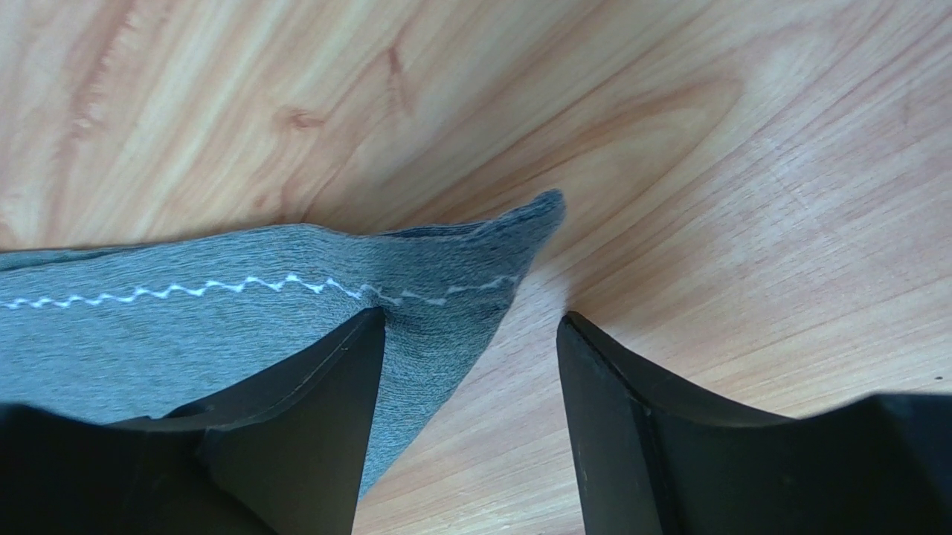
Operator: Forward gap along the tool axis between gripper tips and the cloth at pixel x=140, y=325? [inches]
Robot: 1.4
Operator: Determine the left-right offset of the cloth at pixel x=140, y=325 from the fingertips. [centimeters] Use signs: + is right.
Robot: -15.3
